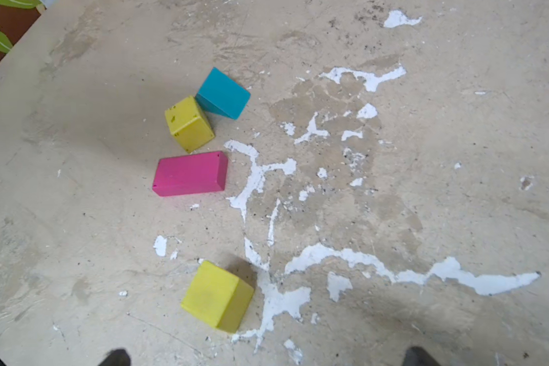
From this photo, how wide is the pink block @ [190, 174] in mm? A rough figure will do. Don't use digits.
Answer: Thirty-one millimetres.
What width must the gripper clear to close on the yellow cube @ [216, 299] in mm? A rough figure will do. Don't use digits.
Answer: Thirty-eight millimetres.
